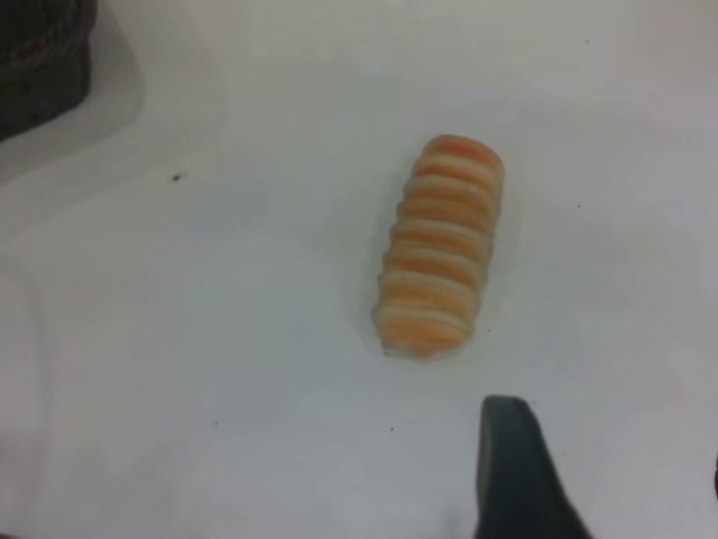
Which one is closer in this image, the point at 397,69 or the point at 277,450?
the point at 277,450

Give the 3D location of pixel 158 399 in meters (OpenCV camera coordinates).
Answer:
(-0.118, 0.076, 0.417)

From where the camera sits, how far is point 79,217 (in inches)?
18.22

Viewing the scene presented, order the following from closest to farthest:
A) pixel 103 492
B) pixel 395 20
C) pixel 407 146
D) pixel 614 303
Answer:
pixel 103 492, pixel 614 303, pixel 407 146, pixel 395 20

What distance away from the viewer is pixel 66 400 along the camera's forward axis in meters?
0.418

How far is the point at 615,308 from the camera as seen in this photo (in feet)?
1.416

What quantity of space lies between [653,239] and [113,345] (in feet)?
1.155

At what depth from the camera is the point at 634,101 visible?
0.486 m

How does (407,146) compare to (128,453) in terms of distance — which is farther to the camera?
(407,146)

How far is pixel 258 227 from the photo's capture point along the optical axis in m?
0.457

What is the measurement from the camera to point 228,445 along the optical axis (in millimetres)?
406

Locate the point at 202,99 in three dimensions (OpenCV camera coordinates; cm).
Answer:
(-10.9, -12.7, 49.5)

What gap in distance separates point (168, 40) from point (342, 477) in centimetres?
34.1

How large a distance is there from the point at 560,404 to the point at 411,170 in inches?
7.17

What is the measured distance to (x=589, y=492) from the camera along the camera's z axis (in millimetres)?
392

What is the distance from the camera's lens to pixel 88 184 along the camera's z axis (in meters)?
0.472

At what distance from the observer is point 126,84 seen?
500 millimetres

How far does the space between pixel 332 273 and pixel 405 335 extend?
75 mm

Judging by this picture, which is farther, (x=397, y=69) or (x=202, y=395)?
(x=397, y=69)

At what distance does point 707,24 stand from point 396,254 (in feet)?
1.013

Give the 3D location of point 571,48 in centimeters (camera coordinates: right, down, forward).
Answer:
(16.0, -16.6, 50.4)

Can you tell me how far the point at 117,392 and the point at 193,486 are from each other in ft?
0.248

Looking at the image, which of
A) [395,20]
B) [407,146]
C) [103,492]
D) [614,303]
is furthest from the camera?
[395,20]
